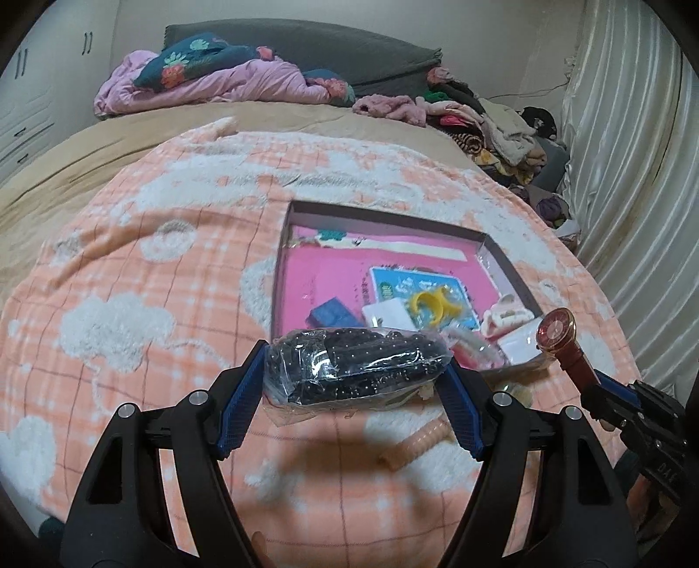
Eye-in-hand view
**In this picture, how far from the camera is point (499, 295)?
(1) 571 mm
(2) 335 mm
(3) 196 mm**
(2)

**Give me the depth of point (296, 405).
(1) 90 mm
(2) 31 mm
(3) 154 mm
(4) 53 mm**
(1)

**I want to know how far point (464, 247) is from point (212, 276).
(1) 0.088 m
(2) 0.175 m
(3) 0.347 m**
(3)

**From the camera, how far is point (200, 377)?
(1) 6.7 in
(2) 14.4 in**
(1)

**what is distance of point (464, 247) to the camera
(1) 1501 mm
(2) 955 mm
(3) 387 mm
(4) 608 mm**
(3)

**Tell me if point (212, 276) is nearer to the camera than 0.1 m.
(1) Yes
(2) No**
(2)

